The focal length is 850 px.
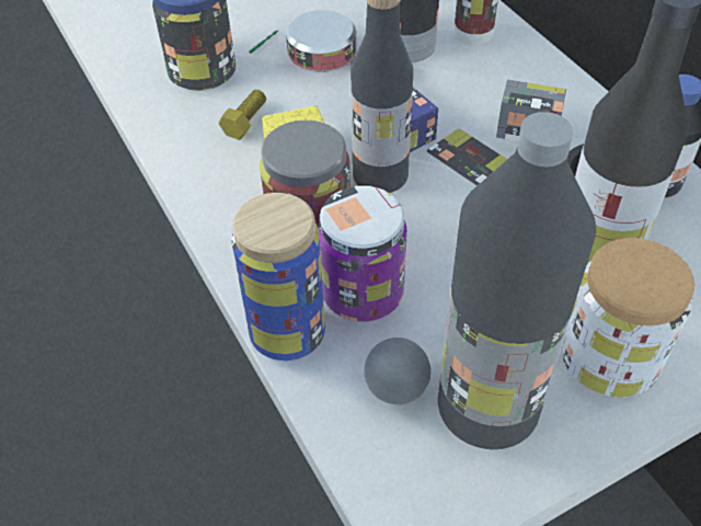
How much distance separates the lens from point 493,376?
2.041ft

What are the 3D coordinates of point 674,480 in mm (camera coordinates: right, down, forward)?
(608, 408, 1600)

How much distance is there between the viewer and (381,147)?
2.773ft

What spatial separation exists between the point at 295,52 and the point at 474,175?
276mm

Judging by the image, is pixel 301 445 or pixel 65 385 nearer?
pixel 301 445

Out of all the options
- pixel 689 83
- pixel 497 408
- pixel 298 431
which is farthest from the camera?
pixel 689 83

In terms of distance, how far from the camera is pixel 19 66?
253.0 cm

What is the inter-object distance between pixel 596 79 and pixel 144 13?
699mm

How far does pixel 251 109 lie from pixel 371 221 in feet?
0.980

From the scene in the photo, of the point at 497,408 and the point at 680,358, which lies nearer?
the point at 497,408

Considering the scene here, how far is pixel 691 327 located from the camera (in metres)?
0.781

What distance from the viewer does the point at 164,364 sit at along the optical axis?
1851 mm

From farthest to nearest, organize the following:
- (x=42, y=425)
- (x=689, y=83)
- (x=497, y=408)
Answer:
(x=42, y=425) > (x=689, y=83) > (x=497, y=408)

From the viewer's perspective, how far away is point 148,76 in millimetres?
1029

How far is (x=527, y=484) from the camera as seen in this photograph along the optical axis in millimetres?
686

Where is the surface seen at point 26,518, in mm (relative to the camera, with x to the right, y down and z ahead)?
(-620, 490, 1631)

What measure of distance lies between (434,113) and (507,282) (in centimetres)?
41.4

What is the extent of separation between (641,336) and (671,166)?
0.461 feet

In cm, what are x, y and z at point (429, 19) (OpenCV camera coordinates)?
(9.3, -28.6, 100.0)

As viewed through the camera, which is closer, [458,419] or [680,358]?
[458,419]

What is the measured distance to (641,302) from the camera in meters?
0.652

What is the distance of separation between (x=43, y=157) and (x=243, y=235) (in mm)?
1797

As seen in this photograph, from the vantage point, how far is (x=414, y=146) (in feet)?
3.058
